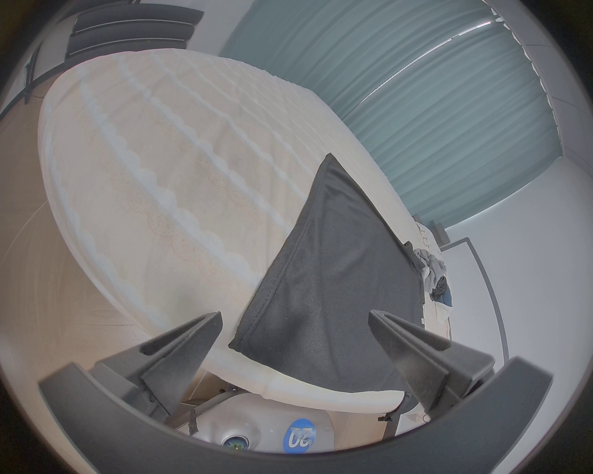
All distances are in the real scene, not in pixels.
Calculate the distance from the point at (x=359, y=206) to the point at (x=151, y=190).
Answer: 392 millimeters or so.
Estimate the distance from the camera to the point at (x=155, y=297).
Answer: 84 millimeters.
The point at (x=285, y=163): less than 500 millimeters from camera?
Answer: Yes
